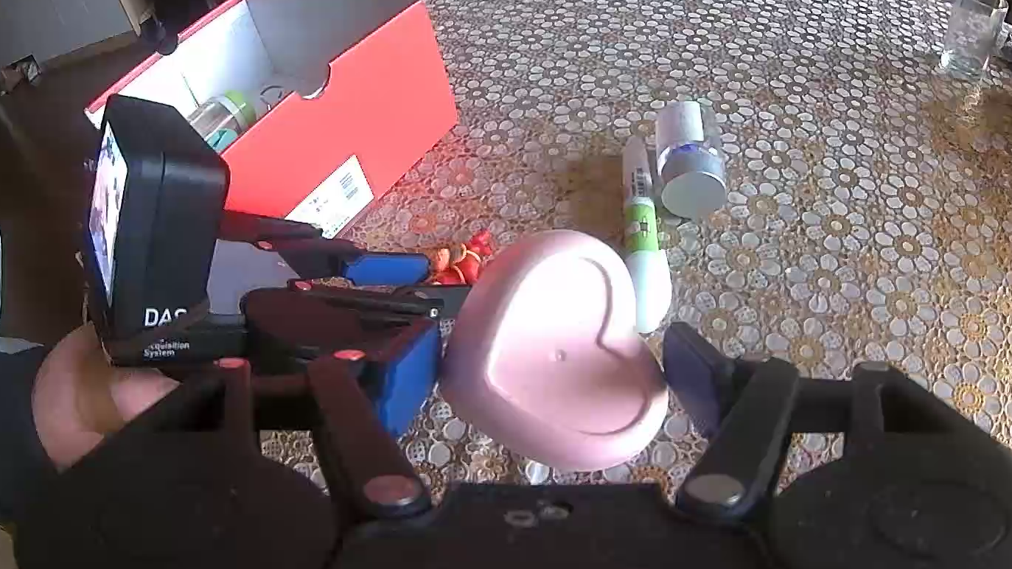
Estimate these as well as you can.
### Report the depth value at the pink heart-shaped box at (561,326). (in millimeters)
129 mm

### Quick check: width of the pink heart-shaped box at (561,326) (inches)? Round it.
2 in

